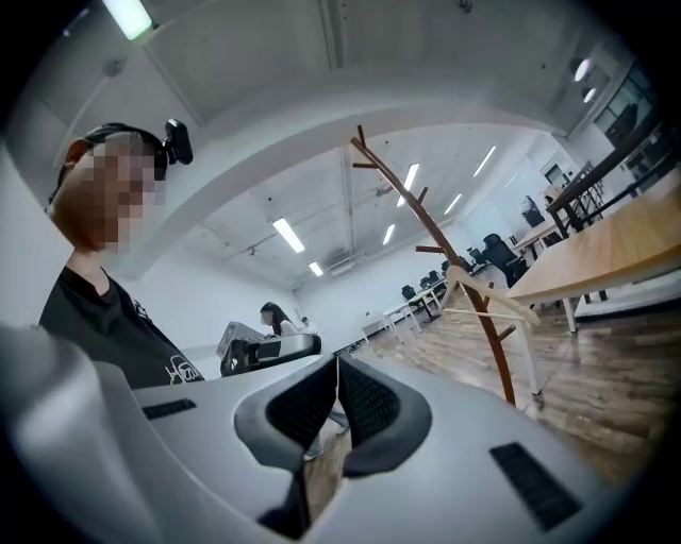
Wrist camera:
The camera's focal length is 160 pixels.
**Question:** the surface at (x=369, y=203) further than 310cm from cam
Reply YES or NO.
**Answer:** YES

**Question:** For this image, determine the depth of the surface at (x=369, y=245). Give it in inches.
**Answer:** about 240.9in

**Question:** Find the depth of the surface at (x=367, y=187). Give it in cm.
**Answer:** about 351.0cm

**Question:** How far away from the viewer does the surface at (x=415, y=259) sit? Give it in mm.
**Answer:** about 5863mm

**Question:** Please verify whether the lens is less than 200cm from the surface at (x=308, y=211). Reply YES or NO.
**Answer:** NO

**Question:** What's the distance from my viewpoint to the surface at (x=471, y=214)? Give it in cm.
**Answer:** about 509.9cm

